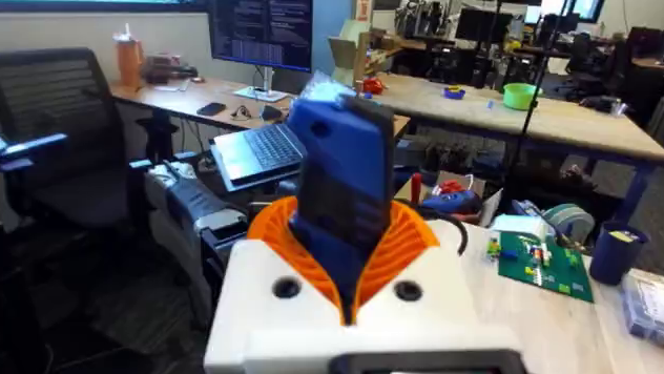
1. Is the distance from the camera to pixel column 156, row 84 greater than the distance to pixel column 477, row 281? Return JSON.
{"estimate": true}
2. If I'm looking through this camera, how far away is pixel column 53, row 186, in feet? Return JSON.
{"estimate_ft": 5.4}
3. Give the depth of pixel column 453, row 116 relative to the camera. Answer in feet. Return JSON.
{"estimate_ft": 6.6}
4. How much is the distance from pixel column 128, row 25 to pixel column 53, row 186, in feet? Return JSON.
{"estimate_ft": 3.3}
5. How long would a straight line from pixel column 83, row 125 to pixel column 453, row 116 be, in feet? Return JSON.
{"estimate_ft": 5.9}
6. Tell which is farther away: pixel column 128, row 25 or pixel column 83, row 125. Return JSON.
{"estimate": "pixel column 128, row 25"}
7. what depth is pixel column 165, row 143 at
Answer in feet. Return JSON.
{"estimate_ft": 6.3}
